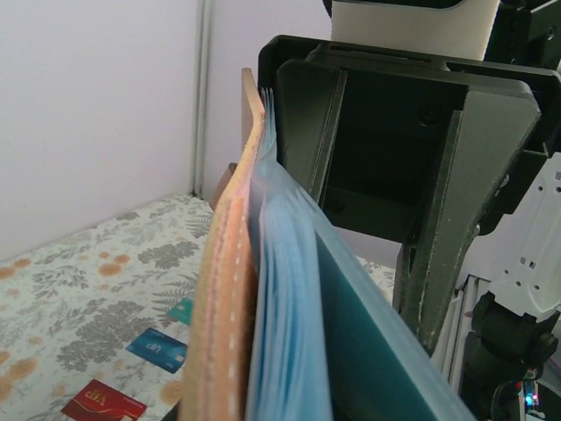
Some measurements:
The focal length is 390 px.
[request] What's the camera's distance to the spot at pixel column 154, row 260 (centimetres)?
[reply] 73.7 cm
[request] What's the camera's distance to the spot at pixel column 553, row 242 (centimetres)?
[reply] 44.6 cm
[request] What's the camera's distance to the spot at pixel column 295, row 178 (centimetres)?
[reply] 10.4 cm
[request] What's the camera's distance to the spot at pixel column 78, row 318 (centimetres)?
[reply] 56.4 cm
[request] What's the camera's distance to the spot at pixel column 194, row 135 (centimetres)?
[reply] 103.9 cm
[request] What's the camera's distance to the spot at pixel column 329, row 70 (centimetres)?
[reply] 12.3 cm
